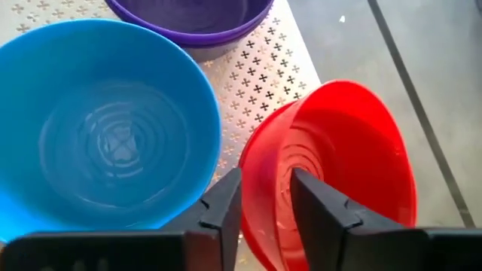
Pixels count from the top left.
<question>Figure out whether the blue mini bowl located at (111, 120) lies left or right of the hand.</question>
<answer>For the blue mini bowl located at (111, 120), it's left.</answer>
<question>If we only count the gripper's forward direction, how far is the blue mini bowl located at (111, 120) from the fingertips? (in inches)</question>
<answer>2.3in more.</answer>
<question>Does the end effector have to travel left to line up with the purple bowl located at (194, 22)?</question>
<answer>yes</answer>
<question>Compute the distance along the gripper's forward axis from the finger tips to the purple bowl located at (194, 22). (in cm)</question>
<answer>11.9cm in the pointing direction.</answer>
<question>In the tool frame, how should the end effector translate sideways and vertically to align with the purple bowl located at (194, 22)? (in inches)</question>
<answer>To center the purple bowl located at (194, 22) on the tool axis, the gripper moves 2.0in to the left and 2.9in up.</answer>
